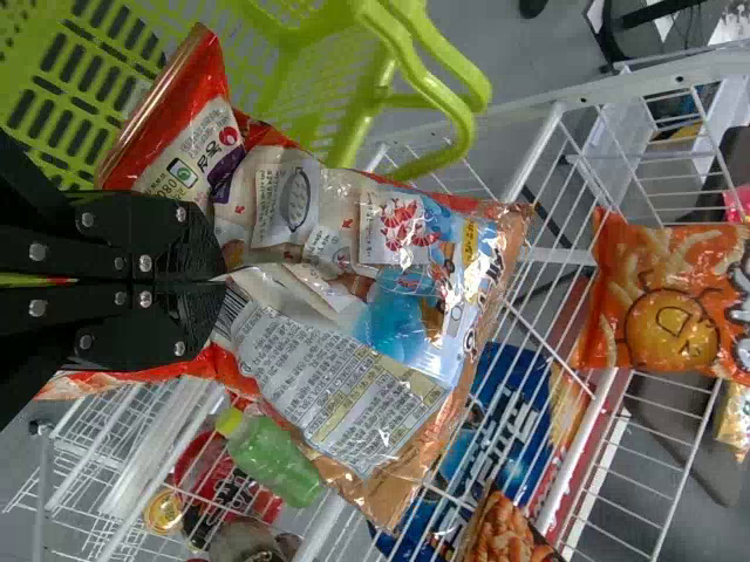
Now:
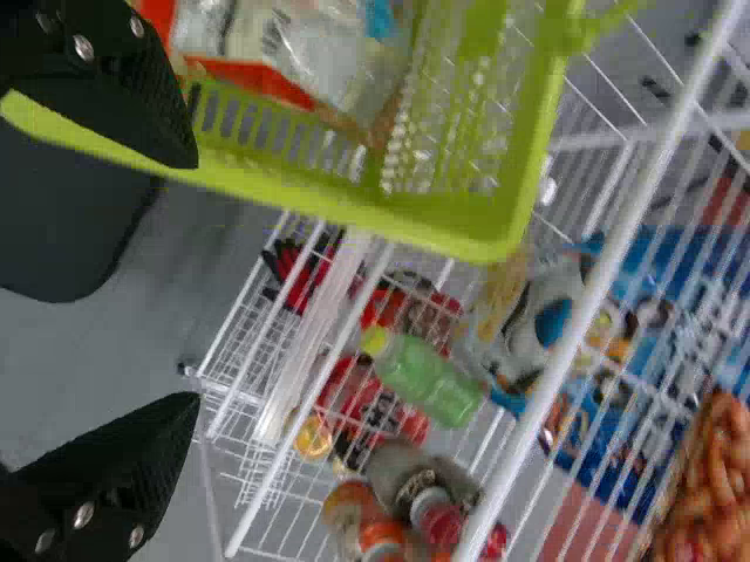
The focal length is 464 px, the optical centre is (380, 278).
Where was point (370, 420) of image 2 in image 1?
[224, 496]
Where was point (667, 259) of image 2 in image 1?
[486, 370]
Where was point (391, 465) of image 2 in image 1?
[233, 544]
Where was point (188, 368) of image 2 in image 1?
[42, 426]
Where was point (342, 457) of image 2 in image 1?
[189, 533]
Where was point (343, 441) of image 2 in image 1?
[194, 516]
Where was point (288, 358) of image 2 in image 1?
[156, 423]
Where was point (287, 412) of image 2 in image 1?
[144, 482]
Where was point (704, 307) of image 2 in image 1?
[505, 414]
